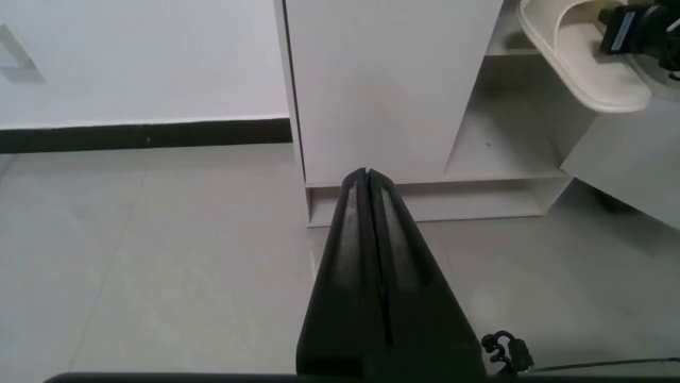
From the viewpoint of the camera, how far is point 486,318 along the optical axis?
664mm

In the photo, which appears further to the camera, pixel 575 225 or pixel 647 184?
pixel 575 225

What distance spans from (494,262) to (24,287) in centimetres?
98.6

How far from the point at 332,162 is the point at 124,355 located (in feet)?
1.69

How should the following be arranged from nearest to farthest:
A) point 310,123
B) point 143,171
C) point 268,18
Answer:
1. point 310,123
2. point 268,18
3. point 143,171

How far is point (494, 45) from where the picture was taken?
1.668 ft

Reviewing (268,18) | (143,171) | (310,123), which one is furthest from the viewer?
(143,171)

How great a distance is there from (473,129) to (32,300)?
0.98 m

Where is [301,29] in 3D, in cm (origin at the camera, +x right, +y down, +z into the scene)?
(-4.4, -21.0, 43.3)

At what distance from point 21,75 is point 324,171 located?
73.2 centimetres

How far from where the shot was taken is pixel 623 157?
59.2cm

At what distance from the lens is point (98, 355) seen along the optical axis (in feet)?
2.04

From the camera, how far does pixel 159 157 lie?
0.91m

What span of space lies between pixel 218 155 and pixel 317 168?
39.7 centimetres

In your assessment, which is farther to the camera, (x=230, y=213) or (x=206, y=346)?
(x=230, y=213)

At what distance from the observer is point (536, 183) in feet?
2.59

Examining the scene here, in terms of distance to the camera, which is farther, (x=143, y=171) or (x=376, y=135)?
(x=143, y=171)

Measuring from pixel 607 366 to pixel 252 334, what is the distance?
0.64m

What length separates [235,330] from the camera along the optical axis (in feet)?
2.13

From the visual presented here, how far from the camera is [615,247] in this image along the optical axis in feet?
2.49

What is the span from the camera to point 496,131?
750 millimetres

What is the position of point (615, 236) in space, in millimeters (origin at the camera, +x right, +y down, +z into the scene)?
(644, 94, 776)

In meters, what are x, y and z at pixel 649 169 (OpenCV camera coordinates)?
(0.533, -0.044, 0.572)
